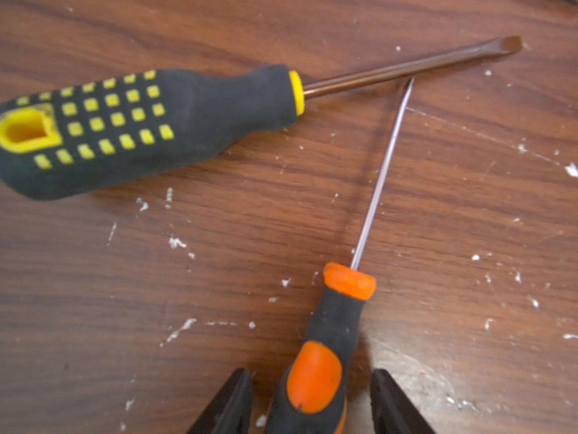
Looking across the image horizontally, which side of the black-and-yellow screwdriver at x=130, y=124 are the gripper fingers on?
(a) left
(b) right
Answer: b
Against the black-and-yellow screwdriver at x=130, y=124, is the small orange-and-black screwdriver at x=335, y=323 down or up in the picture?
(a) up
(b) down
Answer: b
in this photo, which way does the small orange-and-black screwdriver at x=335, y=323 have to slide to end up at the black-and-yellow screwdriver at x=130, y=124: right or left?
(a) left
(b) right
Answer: a
